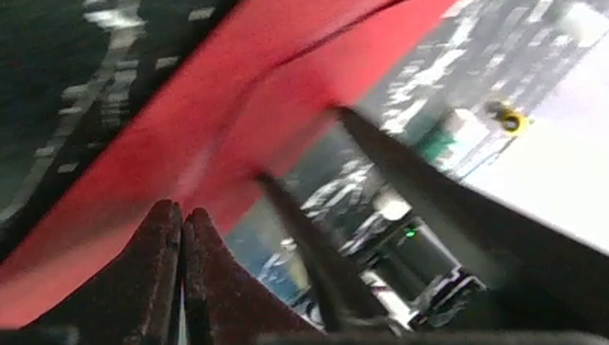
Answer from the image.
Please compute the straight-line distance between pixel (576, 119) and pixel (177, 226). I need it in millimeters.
The distance is about 759 millimeters.

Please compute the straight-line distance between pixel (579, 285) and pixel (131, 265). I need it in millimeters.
The distance is about 109 millimeters.

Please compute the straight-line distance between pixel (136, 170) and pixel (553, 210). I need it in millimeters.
The distance is about 819 millimeters.

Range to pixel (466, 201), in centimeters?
It's about 17.8 centimeters away.

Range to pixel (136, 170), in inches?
Roughly 5.2 inches from the viewpoint.

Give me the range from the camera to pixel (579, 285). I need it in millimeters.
It's 163 millimeters away.

